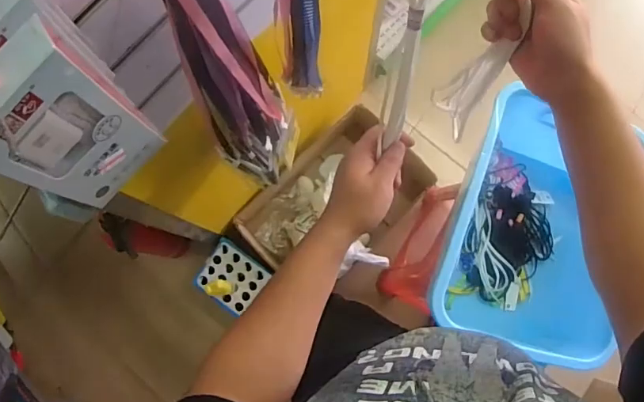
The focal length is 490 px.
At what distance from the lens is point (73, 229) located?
1723 mm

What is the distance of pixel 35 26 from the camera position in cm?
20.6

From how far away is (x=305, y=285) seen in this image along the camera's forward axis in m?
0.48

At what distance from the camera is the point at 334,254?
1.589ft

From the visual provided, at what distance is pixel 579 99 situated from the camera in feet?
1.08

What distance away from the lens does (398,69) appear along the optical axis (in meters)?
1.51

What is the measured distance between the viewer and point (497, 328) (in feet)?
3.11

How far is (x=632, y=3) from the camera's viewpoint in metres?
1.52

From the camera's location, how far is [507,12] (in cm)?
34.8
